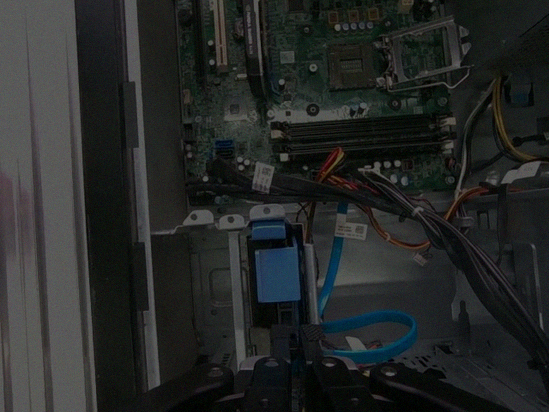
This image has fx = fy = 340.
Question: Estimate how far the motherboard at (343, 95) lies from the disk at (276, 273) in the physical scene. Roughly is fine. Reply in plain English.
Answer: Somewhere around 21 centimetres.

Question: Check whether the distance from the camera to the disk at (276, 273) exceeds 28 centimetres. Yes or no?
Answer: no

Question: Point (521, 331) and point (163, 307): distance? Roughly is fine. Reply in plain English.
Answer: 22 centimetres

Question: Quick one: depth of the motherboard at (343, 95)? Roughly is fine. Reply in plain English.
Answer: It's roughly 31 centimetres from the lens.

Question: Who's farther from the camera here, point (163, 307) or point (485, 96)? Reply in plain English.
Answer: Point (485, 96), I'd say.

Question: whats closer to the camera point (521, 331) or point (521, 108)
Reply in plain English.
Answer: That would be point (521, 331).

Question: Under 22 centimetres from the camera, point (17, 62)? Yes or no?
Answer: no

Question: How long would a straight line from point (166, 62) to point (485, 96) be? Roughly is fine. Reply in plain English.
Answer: Somewhere around 28 centimetres.

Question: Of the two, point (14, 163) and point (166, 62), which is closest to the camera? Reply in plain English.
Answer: Looks like point (166, 62).

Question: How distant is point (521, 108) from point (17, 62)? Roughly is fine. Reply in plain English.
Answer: Roughly 49 centimetres.

